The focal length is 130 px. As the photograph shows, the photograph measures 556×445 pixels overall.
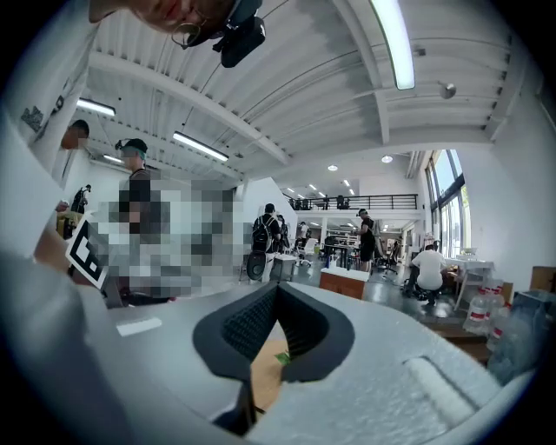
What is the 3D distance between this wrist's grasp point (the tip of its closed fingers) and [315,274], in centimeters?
323.0

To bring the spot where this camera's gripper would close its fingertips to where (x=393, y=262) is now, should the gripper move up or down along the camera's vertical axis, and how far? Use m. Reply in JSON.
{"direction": "down", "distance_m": 1.359}

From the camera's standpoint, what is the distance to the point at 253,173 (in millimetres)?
3524

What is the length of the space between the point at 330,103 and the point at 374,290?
3099mm

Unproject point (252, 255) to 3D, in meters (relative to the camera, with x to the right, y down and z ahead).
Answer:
(-0.384, 0.542, 1.889)

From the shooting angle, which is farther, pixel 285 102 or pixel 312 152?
pixel 312 152

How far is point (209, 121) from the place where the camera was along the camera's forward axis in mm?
1795

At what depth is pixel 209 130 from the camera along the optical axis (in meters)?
2.05

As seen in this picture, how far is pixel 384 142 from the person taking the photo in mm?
1455

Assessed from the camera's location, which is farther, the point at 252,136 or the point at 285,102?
the point at 252,136

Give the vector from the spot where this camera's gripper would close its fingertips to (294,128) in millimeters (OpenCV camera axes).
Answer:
(272, -1494, 1745)

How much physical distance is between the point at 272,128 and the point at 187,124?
5.273ft

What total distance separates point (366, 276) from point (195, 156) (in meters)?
4.37

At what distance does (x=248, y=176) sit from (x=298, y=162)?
1693mm

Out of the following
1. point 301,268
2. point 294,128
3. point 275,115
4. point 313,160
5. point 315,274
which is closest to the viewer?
point 275,115

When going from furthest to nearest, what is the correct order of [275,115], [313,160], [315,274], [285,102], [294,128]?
1. [315,274]
2. [313,160]
3. [294,128]
4. [275,115]
5. [285,102]

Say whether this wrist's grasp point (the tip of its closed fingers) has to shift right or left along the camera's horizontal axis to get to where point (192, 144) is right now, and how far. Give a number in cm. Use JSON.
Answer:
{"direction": "left", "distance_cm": 158.7}

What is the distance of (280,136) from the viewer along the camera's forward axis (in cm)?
208.7

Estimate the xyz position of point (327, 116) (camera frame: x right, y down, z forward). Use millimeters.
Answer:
(679, -1416, 1504)

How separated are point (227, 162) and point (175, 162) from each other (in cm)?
187.2

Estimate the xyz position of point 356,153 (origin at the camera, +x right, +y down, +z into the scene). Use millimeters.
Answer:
(1260, -1049, 1810)

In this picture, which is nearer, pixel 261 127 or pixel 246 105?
pixel 246 105

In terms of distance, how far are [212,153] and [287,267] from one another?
2575mm

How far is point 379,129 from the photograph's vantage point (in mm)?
1423

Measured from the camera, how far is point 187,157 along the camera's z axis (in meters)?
3.02

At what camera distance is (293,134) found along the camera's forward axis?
2.00 m

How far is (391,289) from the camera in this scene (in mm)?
1923
